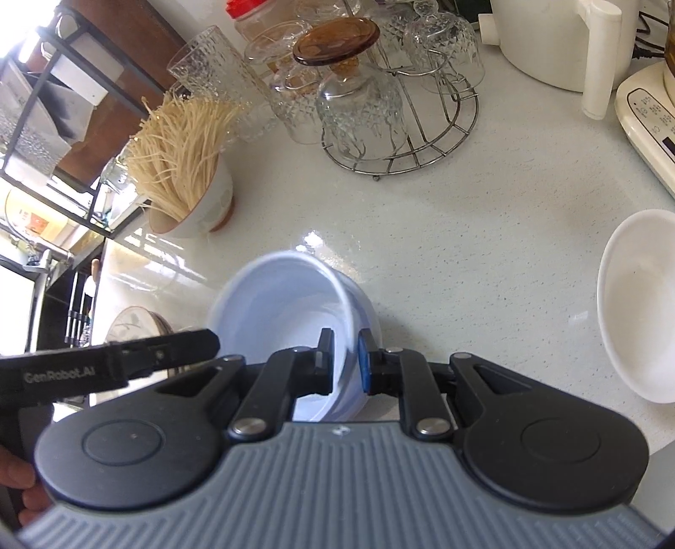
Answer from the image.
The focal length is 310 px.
the depth at the point at x=140, y=240?
43.9 centimeters

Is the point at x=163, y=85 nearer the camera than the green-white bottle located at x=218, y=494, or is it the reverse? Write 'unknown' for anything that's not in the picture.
unknown

Where in the image do you see a speckled white stone countertop, and how far from the camera (in centimeters)? Write 'unknown' for anything that's not in the picture.
x=485, y=237, 21.8 centimeters

